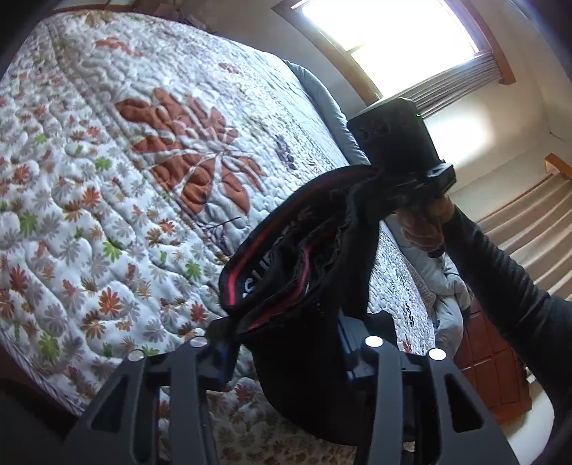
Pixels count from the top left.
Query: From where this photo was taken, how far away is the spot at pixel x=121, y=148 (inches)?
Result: Roughly 4.6 inches
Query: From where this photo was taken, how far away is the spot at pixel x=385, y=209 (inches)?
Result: Roughly 5.1 inches
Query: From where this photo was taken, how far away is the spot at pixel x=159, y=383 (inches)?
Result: Roughly 2.4 inches
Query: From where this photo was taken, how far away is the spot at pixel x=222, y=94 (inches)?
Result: Roughly 10.9 inches
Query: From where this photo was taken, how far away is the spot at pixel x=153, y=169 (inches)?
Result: Roughly 5.5 inches
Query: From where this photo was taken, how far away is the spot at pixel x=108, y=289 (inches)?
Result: Roughly 3.3 inches
